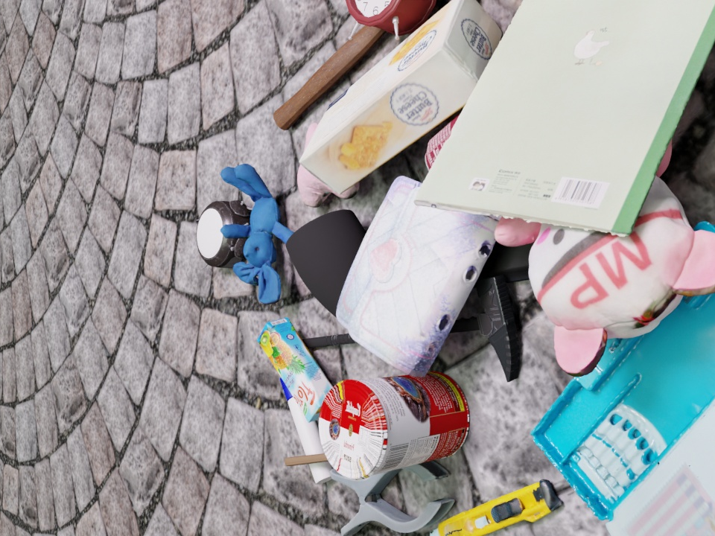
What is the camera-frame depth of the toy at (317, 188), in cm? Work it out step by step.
Edge pixels: (309, 125), (355, 193)
Real size parallel to the image plane ≈ 9.3 cm
Size in the image = √((355 - 309)² + (193 - 125)²) = 82 px
Focal length ≈ 680 px
Distance = focal length · real size / size in the image = 680 · 9.3 / 82 = 77.1 cm
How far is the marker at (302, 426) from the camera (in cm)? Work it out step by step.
Edge pixels: (285, 385), (315, 483)
Real size parallel to the image plane ≈ 12.0 cm
Size in the image = √((315 - 285)² + (483 - 385)²) = 102 px
Distance = focal length · real size / size in the image = 680 · 12.0 / 102 = 80.0 cm
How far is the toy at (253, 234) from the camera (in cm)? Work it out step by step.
Edge pixels: (235, 166), (278, 300)
Real size parallel to the image plane ≈ 17.6 cm
Size in the image = √((278 - 235)² + (300 - 166)²) = 141 px
Distance = focal length · real size / size in the image = 680 · 17.6 / 141 = 84.9 cm
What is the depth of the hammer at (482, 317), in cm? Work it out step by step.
Edge pixels: (309, 349), (509, 283)
Real size parallel to the image plane ≈ 22.1 cm
Size in the image = √((509 - 309)² + (349 - 283)²) = 211 px
Distance = focal length · real size / size in the image = 680 · 22.1 / 211 = 71.2 cm
